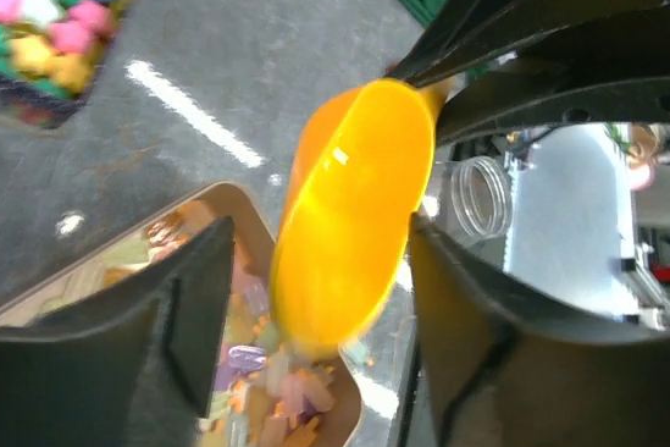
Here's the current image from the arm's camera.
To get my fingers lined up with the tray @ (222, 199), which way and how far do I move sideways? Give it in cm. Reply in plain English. With respect to the gripper tips, the lateral displacement of the tray @ (222, 199) is 6.7 centimeters left.
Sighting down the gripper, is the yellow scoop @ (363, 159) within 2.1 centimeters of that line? no
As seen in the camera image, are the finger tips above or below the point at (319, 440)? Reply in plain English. The finger tips appear above the point at (319, 440) in the camera image.
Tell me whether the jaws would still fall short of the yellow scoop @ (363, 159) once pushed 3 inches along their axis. no
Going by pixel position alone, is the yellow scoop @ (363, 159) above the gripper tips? Yes.
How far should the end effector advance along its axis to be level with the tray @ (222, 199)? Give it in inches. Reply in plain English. In the pointing direction, the distance still to close between the jaws and the tray @ (222, 199) is 4.3 inches.
